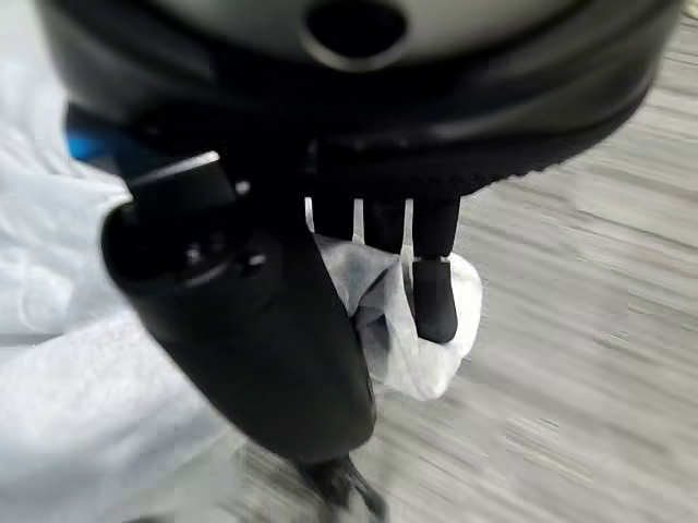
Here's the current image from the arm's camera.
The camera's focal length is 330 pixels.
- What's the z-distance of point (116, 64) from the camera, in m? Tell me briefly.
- Looking through the camera, point (116, 64) is about 0.048 m away.
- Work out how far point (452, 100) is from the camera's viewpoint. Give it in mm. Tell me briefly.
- Point (452, 100) lies at roughly 51 mm from the camera.
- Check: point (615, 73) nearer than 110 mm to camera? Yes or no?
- Yes
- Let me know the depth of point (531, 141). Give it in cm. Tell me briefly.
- Point (531, 141) is at a depth of 5.7 cm.
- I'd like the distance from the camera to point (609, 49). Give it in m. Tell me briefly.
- Point (609, 49) has a depth from the camera of 0.049 m.
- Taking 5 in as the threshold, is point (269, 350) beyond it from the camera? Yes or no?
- No
